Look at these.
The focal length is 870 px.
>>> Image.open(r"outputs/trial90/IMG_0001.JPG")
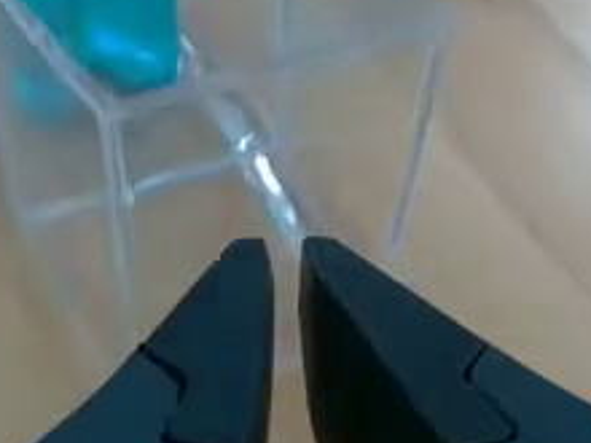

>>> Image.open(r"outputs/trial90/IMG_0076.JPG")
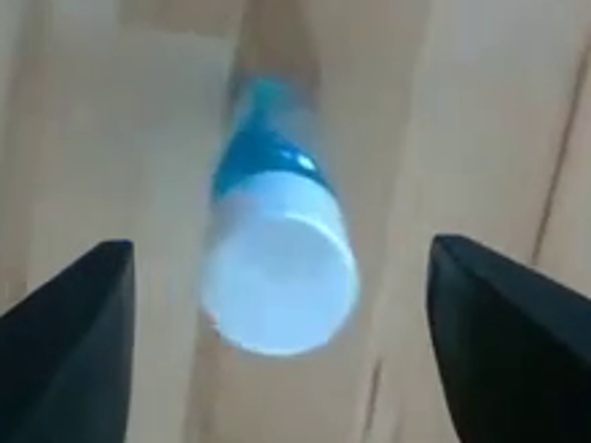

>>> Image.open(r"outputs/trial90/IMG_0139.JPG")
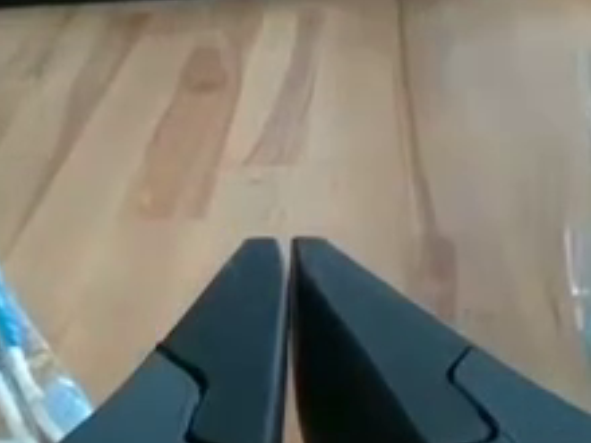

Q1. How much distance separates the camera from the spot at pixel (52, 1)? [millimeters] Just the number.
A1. 704

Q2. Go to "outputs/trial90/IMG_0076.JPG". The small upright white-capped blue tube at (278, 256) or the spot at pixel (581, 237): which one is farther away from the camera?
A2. spot at pixel (581, 237)

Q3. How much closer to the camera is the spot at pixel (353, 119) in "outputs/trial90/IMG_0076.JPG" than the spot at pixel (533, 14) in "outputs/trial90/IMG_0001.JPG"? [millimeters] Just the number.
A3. 51

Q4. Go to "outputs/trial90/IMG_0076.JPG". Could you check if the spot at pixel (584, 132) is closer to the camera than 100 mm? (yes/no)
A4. no

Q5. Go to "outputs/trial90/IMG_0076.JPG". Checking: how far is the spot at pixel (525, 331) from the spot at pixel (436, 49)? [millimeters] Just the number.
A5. 135

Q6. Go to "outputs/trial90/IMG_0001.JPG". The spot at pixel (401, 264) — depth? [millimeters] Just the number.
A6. 197

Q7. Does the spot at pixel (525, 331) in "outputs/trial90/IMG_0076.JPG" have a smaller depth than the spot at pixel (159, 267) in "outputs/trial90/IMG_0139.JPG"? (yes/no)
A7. yes

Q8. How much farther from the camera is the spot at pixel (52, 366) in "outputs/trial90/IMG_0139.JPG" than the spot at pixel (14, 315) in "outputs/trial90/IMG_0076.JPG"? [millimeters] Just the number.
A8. 241

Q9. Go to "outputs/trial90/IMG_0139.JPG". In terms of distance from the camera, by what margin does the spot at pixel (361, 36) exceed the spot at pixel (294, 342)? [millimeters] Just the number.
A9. 494

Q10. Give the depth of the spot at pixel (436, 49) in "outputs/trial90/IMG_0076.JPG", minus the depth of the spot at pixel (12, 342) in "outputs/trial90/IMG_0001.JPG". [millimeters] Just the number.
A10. 32

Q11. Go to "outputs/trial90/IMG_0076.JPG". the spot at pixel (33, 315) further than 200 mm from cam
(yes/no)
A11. no

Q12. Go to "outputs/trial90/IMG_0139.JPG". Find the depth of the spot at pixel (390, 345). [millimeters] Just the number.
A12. 78

